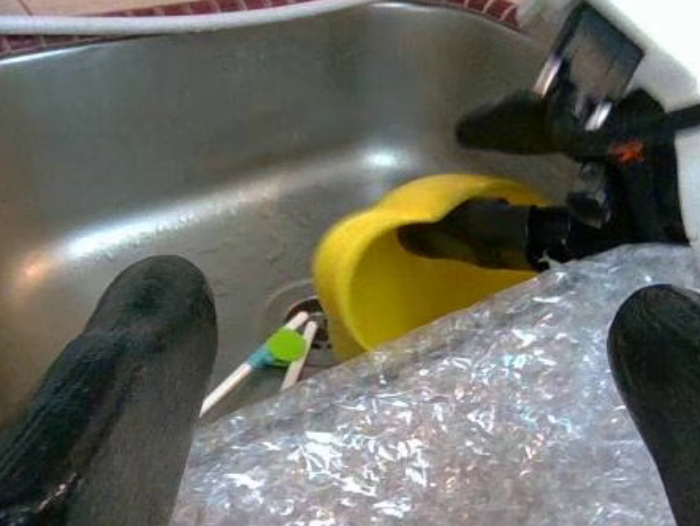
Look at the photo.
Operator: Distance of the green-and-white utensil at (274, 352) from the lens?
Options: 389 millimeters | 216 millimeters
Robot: 389 millimeters
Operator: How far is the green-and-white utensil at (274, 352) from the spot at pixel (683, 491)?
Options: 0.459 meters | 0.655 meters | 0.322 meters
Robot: 0.322 meters
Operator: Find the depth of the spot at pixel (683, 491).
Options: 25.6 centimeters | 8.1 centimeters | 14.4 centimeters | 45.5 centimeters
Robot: 8.1 centimeters
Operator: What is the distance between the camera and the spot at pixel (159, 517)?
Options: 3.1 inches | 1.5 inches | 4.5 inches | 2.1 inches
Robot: 3.1 inches
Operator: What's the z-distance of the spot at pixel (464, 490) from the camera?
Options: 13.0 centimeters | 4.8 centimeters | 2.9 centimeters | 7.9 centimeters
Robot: 13.0 centimeters
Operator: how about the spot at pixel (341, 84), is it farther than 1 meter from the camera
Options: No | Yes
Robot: No
